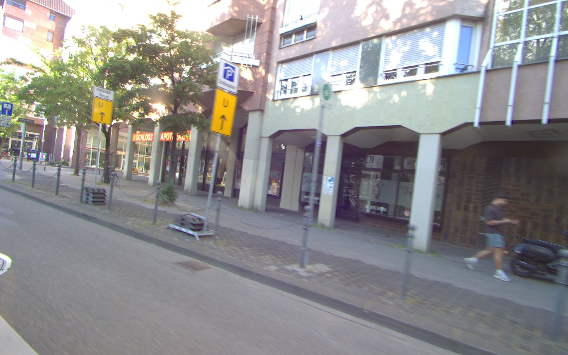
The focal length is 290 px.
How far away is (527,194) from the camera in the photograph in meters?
8.40

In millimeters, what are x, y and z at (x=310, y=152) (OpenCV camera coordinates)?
(1212, -1533, 13930)

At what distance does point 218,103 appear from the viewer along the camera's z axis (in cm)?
618

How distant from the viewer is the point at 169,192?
1089cm

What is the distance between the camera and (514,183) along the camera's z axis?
8605 millimetres

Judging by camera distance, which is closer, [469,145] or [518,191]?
[518,191]

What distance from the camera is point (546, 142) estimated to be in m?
8.22

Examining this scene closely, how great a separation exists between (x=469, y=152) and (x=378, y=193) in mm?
3325

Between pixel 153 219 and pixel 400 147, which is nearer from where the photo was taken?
pixel 153 219

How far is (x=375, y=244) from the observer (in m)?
8.27

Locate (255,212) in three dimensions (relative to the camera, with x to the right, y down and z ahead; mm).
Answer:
(-1236, 1079, 12113)

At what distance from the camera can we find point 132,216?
7.82 meters

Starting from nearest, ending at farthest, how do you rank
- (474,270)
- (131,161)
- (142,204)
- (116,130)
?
(474,270) < (142,204) < (131,161) < (116,130)

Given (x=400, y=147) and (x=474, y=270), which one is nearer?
(x=474, y=270)

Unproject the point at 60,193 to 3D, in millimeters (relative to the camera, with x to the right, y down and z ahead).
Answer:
(-8046, 283, 10451)

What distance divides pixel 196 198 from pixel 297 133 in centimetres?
629

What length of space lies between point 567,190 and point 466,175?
2.39 metres

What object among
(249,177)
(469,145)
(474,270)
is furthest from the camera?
(249,177)

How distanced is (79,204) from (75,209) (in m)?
0.86

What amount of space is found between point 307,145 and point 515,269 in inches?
365

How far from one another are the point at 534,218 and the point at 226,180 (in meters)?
14.7

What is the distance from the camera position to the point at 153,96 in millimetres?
10804

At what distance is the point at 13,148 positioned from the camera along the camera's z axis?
4697 cm
